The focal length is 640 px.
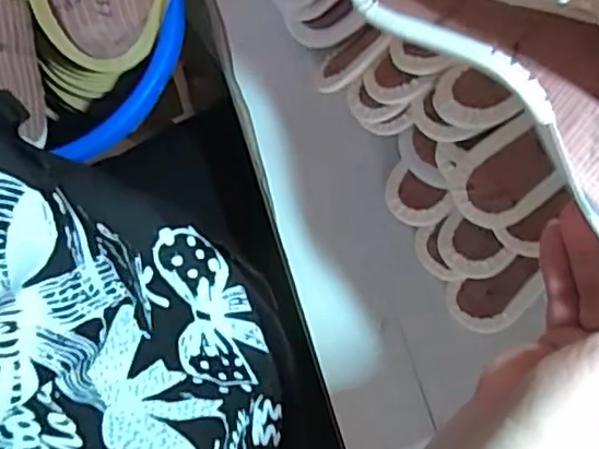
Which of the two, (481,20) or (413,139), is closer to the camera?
(481,20)

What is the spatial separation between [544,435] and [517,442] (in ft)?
0.034

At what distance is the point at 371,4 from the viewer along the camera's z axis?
324 mm

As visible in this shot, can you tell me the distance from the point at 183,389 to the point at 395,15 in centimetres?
21.7

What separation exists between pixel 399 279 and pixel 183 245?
155 mm

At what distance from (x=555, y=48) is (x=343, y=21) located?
21.9 centimetres

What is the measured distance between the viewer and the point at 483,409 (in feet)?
0.819

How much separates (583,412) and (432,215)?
0.759 feet

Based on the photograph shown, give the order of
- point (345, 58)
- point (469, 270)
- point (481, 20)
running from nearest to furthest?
point (481, 20) → point (469, 270) → point (345, 58)

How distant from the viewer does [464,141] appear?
0.407m

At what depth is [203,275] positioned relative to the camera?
397 mm

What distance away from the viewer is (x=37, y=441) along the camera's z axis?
23.0cm

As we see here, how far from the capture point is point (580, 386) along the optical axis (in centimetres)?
22.2

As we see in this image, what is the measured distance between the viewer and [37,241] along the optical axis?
240mm

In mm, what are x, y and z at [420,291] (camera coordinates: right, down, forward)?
(86, 47, 443)

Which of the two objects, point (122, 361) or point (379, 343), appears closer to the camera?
point (122, 361)

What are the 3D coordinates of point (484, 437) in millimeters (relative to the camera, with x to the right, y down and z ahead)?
(72, 82, 238)

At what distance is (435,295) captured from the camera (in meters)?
0.436

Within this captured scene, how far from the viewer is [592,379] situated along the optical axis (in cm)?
22.1

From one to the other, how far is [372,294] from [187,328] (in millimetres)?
145

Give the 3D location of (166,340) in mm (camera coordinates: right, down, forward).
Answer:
(-69, 62, 351)

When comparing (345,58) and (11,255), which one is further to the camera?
(345,58)

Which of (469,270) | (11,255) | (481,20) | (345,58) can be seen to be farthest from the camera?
(345,58)
